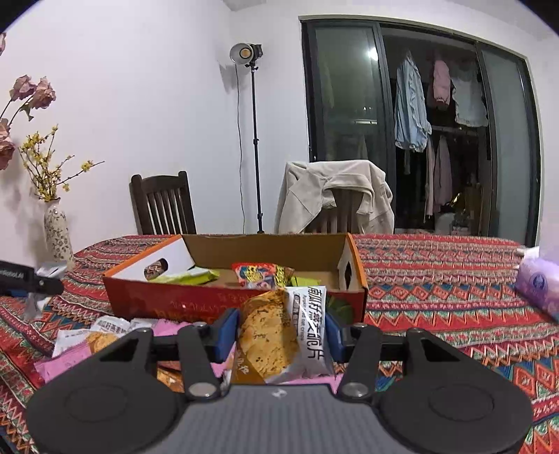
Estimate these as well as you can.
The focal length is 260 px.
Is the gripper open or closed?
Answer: Closed on a packet
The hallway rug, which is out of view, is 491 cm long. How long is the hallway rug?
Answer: 491 cm
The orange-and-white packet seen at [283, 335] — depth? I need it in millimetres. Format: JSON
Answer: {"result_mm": 111}
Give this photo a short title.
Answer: Gripper over a cluttered patterned table
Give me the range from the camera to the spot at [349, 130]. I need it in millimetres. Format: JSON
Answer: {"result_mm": 1893}
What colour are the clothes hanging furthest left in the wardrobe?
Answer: They are light blue.
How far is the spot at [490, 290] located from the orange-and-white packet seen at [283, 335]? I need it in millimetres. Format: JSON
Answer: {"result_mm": 412}
